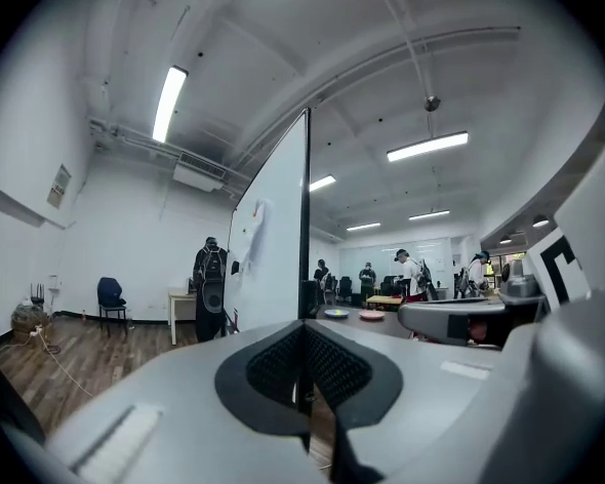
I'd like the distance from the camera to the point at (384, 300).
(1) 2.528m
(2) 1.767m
(1)
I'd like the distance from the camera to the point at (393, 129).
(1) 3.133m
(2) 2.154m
(2)
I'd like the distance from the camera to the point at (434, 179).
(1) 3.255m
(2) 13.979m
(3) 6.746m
(1)
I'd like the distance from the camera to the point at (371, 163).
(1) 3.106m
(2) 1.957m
(1)
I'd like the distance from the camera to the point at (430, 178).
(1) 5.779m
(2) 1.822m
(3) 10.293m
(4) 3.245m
(4)
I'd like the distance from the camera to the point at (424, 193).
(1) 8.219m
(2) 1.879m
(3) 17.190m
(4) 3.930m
(4)
